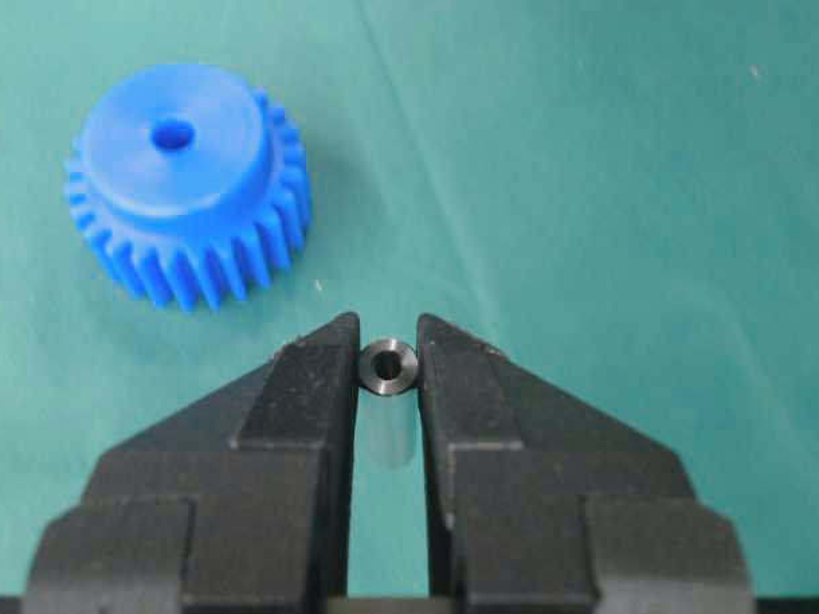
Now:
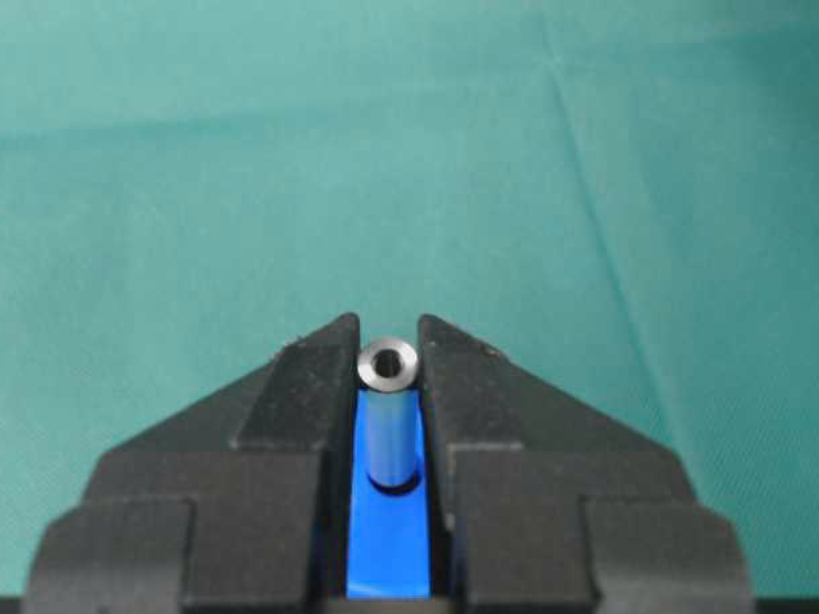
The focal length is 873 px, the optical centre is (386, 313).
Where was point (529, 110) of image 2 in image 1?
out of view
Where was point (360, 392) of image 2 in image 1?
moved
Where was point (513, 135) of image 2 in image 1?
out of view
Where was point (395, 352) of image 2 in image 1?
moved
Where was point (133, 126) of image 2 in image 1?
out of view
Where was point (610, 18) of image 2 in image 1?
out of view
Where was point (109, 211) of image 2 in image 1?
out of view
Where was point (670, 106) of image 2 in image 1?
out of view
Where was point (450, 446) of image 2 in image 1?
on the gripper
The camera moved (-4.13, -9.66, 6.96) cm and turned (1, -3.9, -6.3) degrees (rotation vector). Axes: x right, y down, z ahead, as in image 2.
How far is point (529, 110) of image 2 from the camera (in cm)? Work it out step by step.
In image 1: out of view, so can't triangulate
Estimated depth ≈ 32.2 cm
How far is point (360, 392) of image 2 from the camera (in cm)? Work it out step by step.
In image 1: it moved, so can't triangulate
Estimated depth ≈ 15.1 cm
